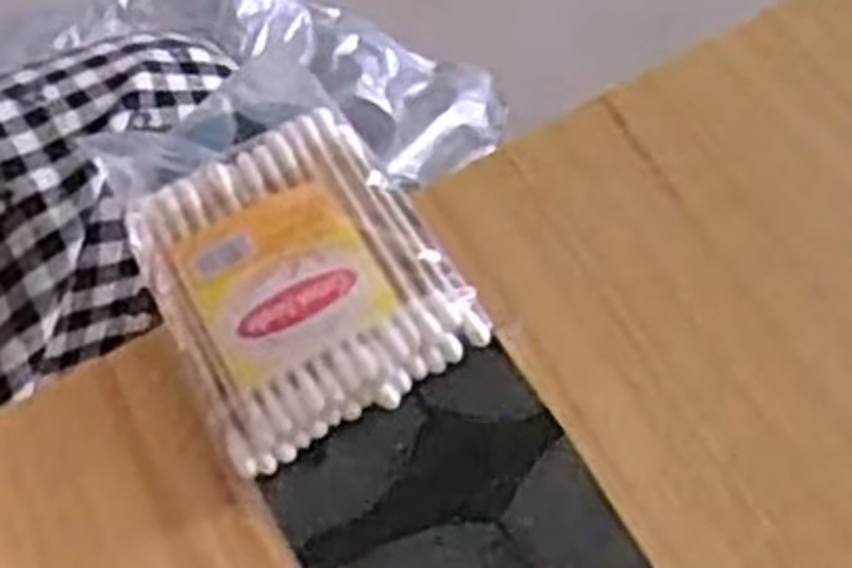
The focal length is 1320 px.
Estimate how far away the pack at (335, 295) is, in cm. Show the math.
Opposite edges: (249, 142), (395, 407)
Actual span ≈ 7.1 cm
Apparent span = √((395 − 249)² + (407 − 142)²) = 303 px
Distance = focal length × actual span ÷ apparent span = 1320 × 7.1 ÷ 303 = 30.9 cm
